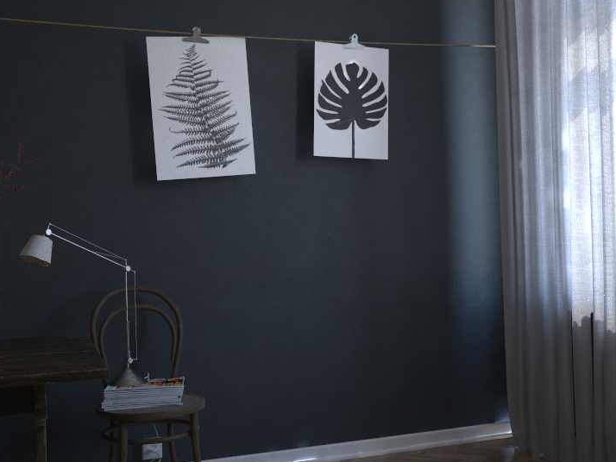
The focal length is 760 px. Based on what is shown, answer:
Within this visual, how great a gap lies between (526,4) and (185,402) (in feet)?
8.27

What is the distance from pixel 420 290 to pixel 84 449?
6.00 feet

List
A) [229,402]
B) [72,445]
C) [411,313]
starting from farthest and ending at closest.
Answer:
1. [411,313]
2. [229,402]
3. [72,445]

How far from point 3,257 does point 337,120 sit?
5.49ft

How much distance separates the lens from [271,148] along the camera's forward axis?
12.5ft

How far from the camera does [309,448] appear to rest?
3.79m

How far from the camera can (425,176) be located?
4086mm

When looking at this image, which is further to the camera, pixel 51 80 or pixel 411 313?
pixel 411 313

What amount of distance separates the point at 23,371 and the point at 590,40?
267cm

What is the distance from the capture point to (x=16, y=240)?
11.2 feet

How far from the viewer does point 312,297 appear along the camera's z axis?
3.85 metres

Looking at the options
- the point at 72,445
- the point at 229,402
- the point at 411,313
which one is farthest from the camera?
the point at 411,313

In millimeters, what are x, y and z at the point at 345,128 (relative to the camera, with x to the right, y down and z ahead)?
(189, -511, 3824)

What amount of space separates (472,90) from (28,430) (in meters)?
2.82

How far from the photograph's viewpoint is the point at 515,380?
12.8ft

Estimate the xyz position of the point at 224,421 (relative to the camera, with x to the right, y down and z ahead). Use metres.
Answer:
(-0.40, 0.91, 3.69)

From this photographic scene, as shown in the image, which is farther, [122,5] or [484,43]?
[484,43]

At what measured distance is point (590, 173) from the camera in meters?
3.36

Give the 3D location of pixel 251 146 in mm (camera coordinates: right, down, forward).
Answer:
(-269, -402, 3677)

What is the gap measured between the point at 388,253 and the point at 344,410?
0.84 meters

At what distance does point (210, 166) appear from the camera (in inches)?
142

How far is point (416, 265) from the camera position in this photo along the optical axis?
13.3 ft

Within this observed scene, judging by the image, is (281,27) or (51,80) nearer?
(51,80)
